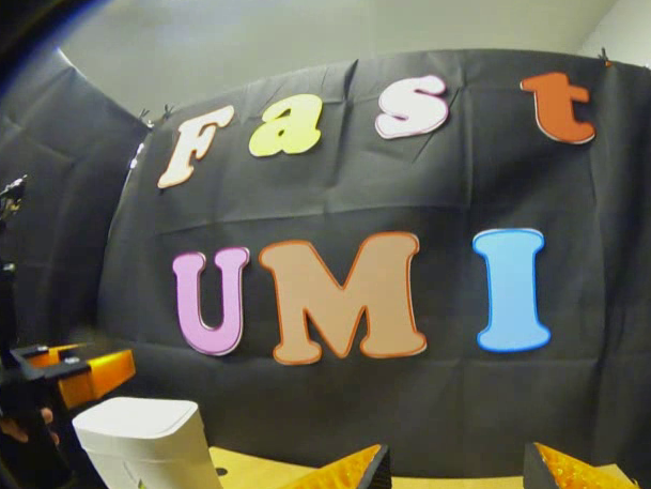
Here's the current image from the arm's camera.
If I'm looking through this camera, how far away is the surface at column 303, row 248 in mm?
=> Approximately 818 mm.
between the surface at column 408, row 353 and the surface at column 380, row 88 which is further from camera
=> The surface at column 380, row 88.
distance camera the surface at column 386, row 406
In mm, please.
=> Approximately 665 mm.
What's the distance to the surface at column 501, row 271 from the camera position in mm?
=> Approximately 643 mm.
